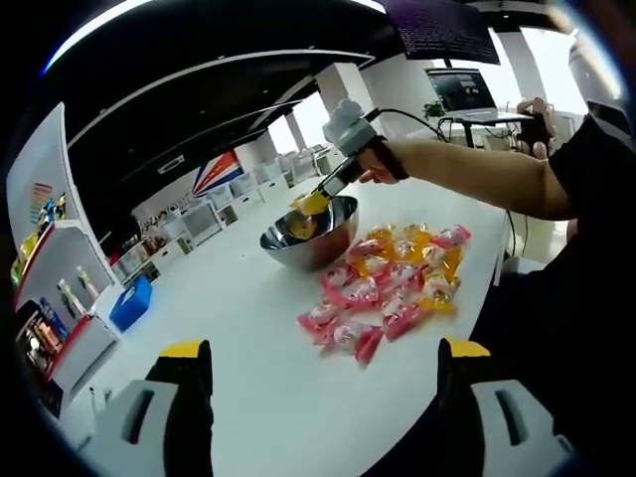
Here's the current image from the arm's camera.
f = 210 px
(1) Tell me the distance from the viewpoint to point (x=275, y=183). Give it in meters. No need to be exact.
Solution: 2.57 m
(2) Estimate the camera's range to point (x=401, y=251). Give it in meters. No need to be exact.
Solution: 0.32 m
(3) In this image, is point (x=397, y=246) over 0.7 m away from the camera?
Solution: no
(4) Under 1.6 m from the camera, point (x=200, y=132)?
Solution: no
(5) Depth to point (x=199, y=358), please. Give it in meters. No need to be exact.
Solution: 0.07 m
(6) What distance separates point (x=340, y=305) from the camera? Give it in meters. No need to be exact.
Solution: 0.27 m
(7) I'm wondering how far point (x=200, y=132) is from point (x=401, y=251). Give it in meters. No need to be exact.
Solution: 5.67 m
